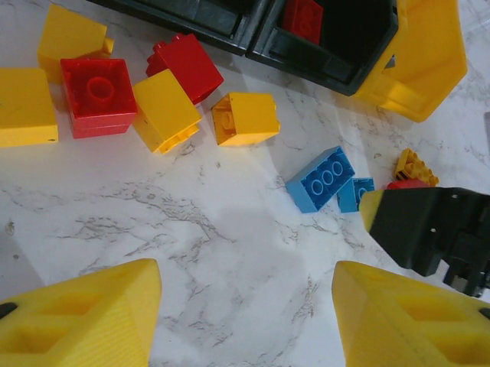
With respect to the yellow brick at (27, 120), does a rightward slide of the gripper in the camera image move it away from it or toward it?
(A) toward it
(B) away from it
B
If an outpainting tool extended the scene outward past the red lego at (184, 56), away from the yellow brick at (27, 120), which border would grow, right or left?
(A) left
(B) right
B
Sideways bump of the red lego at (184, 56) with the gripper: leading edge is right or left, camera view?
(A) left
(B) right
A
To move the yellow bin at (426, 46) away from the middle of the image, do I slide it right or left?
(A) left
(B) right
B
